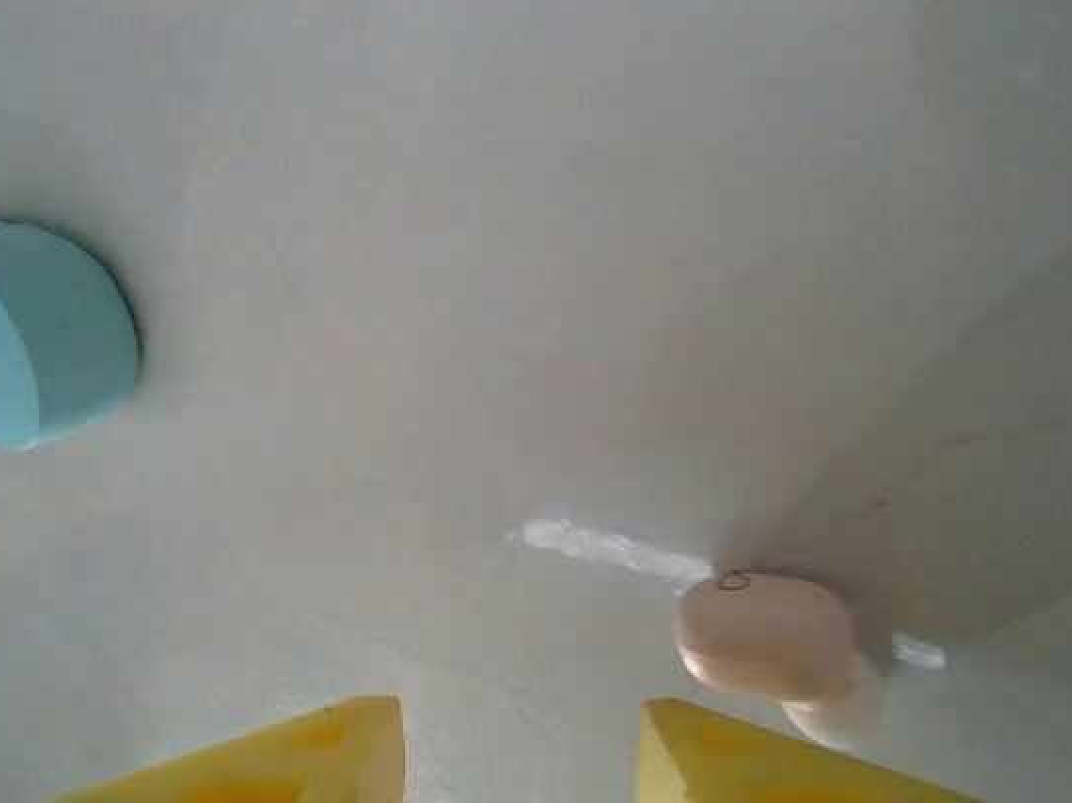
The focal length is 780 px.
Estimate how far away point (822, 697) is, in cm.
9.4
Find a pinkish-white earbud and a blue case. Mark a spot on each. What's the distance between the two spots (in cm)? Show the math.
Pinkish-white earbud: at (768, 636), depth ~ 9.3 cm
Blue case: at (10, 350), depth ~ 13.0 cm
Difference in the image plane ~ 12.2 cm
Depth difference = 13.0 - 9.3 = 3.7 cm
Distance = sqrt(difference in the image plane**2 + depth difference**2) = sqrt(12.2**2 + 3.7**2) = 12.7 cm
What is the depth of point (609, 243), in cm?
9.3
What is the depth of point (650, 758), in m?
0.09
